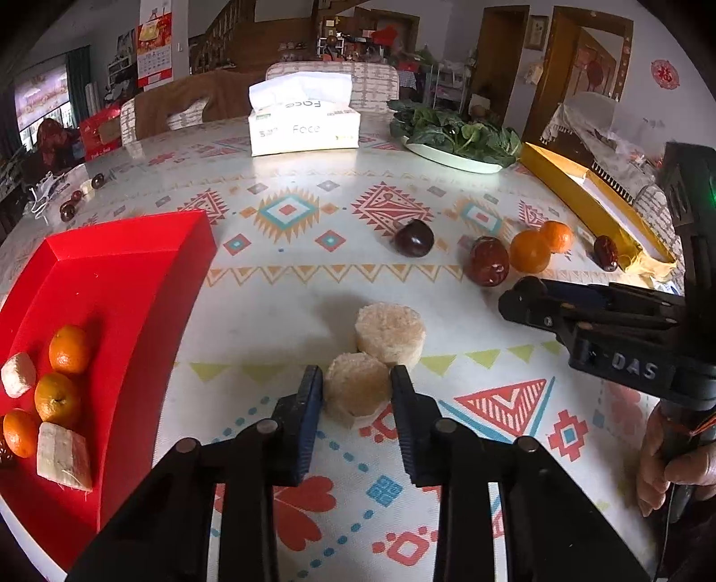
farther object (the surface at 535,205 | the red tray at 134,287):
the surface at 535,205
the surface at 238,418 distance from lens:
11.2 centimeters
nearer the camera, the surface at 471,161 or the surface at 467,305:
the surface at 467,305
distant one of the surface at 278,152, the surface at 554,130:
the surface at 554,130
